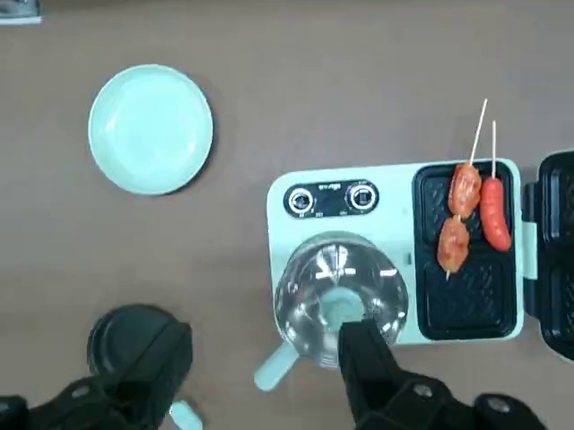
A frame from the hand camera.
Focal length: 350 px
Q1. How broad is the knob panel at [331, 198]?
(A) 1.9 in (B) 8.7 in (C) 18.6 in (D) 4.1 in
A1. A

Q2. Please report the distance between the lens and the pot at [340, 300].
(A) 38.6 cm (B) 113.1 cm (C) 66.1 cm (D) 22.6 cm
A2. A

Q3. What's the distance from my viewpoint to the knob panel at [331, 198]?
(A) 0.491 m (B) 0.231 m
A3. A

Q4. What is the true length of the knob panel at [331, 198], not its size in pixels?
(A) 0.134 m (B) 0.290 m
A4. A

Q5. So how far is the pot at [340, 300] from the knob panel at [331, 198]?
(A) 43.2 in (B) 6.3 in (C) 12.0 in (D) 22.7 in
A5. B

